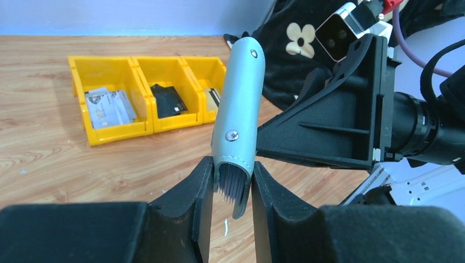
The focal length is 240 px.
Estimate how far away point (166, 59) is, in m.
0.573
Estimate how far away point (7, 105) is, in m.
0.431
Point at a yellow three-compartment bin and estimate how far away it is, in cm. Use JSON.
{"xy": [130, 74], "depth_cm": 51.5}
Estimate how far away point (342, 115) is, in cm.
17.3
